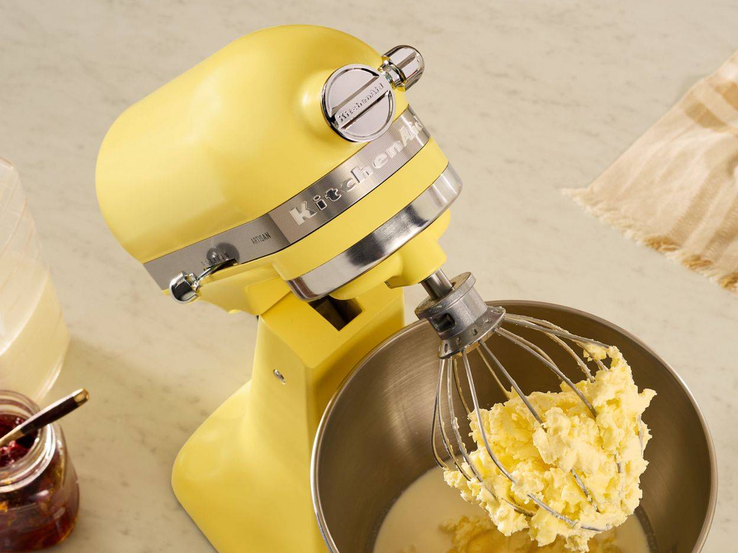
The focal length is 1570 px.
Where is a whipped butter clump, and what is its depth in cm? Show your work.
Position in the image: (562, 456)
Edge pixels: (486, 511), (653, 392)
Apparent size = √((653 - 486)² + (511 - 392)²) = 205 px
Physical size ≈ 10.9 cm
Depth = focal length × physical size / apparent size = 1570 × 10.9 / 205 = 83.5 cm
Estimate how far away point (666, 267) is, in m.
1.148
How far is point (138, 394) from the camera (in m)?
1.091
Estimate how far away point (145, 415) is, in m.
1.082
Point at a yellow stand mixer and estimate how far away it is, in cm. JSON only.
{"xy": [324, 292], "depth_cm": 77.6}
